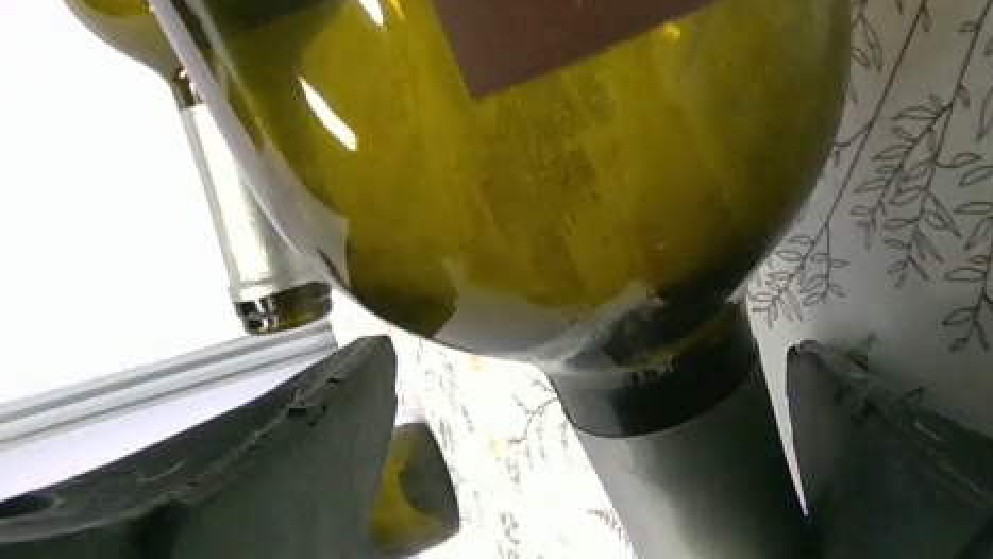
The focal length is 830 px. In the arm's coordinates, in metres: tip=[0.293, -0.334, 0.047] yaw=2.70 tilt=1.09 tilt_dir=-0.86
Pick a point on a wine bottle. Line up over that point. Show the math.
Wine bottle: pixel (541, 130)
Where the gripper would land: (747, 300)
Offset right in the picture ≈ 0.041 m, ignoring height (the point only appears left of the landing spot because of the viewpoint)
Offset up in the picture ≈ 0.060 m
Picture right, in the arm's axes = (cos(yaw), sin(yaw)) = (cos(2.70), sin(2.70)) = (-0.904, 0.427)
Picture up, in the arm's axes = (-sin(yaw), cos(yaw)) = (-0.427, -0.904)
Move = offset right · picture right + offset up · picture up = 0.041 · (-0.904, 0.427) + 0.060 · (-0.427, -0.904) = (-0.063, -0.037) m
New position = tip + move = (0.293, -0.334) + (-0.063, -0.037) = (0.230, -0.371) m
Length of the move = √((-0.063)² + (-0.037)²) = 0.073 m
Lined up before moving (within 0.02 m)? 0.073 ≥ 0.02, so no
